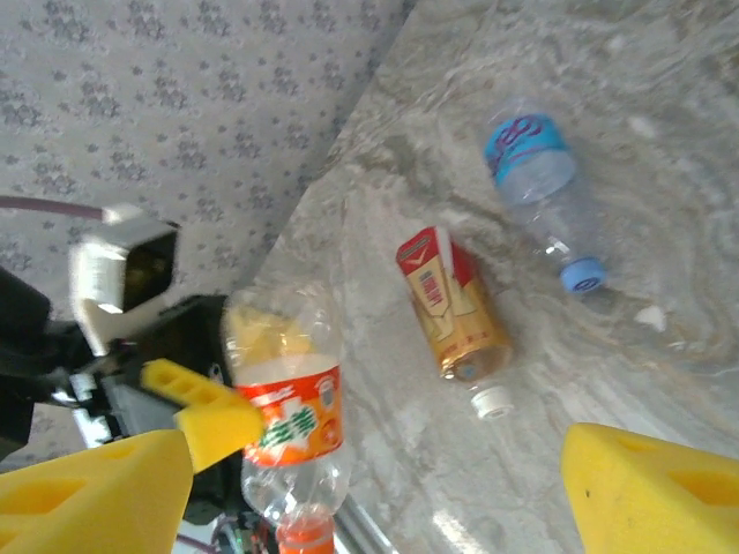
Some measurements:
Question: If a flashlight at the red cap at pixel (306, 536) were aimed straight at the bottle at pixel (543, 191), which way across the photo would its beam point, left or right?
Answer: Right.

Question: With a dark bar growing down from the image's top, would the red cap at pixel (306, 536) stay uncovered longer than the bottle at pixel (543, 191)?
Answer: Yes.

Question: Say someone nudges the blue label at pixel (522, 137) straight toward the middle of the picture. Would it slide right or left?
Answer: Left.

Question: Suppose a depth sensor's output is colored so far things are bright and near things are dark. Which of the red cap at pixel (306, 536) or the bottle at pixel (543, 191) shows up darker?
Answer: The red cap.

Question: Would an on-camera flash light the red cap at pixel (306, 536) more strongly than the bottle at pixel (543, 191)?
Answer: Yes.

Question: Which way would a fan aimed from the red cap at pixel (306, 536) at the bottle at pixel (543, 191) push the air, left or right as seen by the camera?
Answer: Right.

